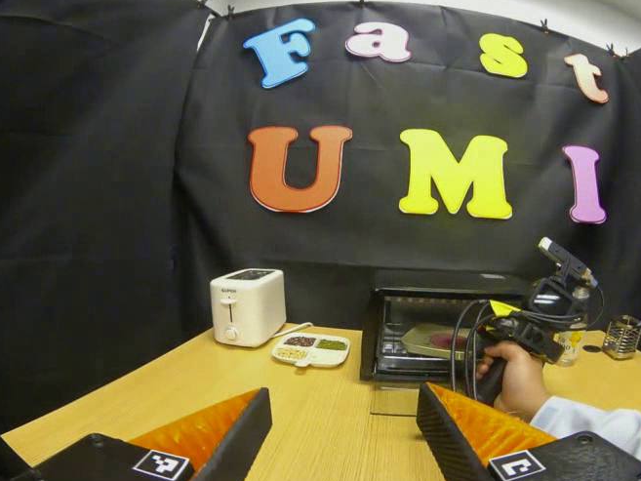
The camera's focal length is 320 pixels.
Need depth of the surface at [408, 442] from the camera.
Around 30 cm.

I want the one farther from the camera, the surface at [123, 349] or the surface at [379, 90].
The surface at [379, 90] is the more distant one.

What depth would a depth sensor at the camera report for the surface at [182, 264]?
Roughly 86 cm from the viewpoint.

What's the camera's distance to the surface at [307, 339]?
The surface at [307, 339] sits about 62 cm away.

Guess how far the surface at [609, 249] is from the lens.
Around 67 cm.

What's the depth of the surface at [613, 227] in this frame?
That's 67 cm.

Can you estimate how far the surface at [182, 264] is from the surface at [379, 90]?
Roughly 82 cm.

